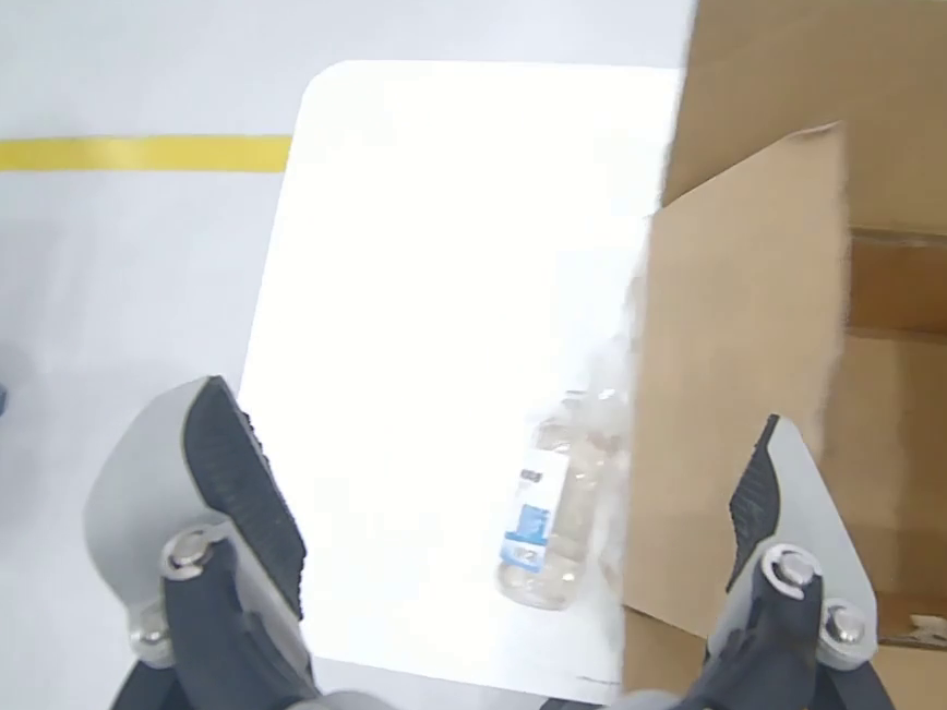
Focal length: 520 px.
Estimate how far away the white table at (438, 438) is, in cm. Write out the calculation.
True size ≈ 59.1 cm
Edge pixels: (415, 674), (475, 63)
Apparent size = sqrt((475 - 415)^2 + (674 - 63)^2) = 614 px
Distance from the camera = focal length * true size / apparent size = 520 * 59.1 / 614 = 50.1 cm
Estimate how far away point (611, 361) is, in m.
0.467
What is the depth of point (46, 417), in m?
1.178
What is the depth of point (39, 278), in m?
1.241
